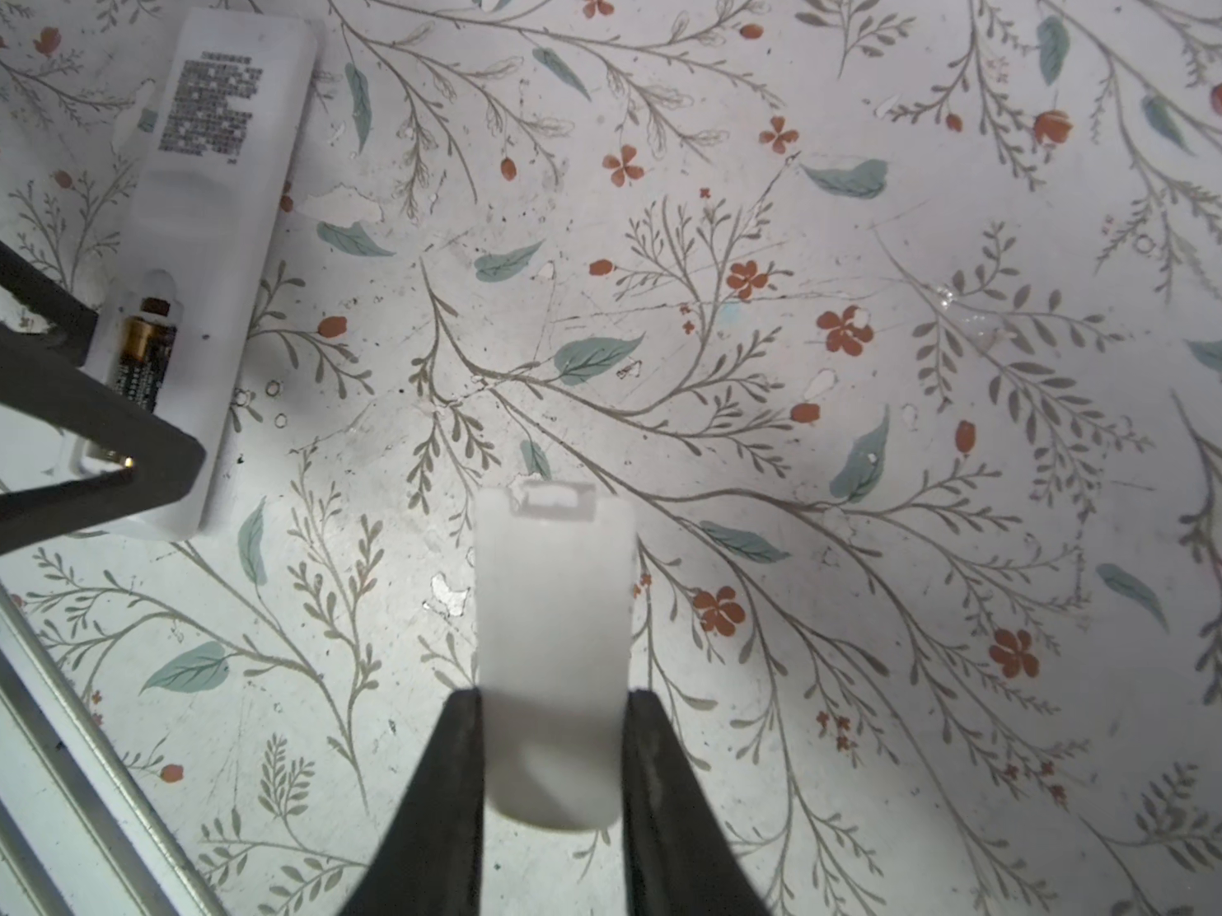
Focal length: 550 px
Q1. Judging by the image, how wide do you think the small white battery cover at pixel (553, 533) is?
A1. 2.5 centimeters

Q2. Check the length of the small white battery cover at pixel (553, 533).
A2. 5.7 centimeters

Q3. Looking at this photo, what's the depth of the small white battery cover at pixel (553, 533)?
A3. 9.0 centimeters

